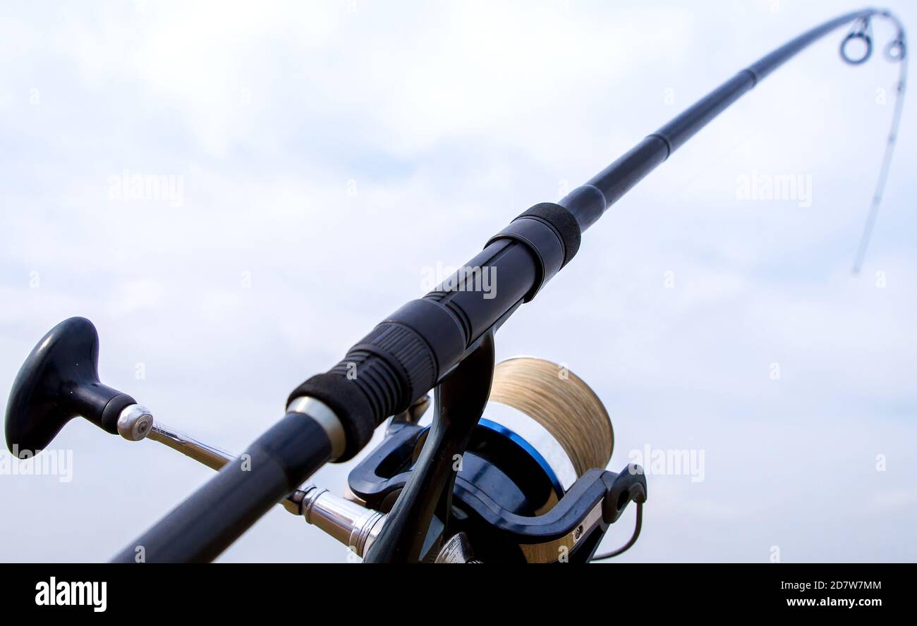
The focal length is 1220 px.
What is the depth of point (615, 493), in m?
0.349
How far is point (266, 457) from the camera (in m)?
0.238
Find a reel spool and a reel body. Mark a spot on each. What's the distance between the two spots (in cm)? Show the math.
Reel spool: pixel (553, 411), depth ≈ 40.8 cm
Reel body: pixel (516, 470), depth ≈ 37.7 cm
Gap across the image ≈ 2.1 cm
Depth gap = 40.8 − 37.7 = 3.1 cm
Distance = √(gap across the image² + depth gap²) = √(2.1² + 3.1²) = 3.7 cm
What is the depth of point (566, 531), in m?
0.335
